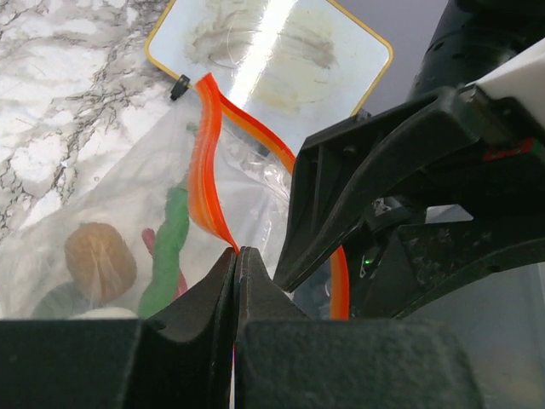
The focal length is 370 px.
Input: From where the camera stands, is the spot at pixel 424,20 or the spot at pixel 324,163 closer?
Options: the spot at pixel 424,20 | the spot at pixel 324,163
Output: the spot at pixel 324,163
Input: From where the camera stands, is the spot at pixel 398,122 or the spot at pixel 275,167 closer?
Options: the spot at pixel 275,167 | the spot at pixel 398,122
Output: the spot at pixel 398,122
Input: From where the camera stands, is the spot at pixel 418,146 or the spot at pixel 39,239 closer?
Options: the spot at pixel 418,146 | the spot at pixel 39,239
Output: the spot at pixel 418,146
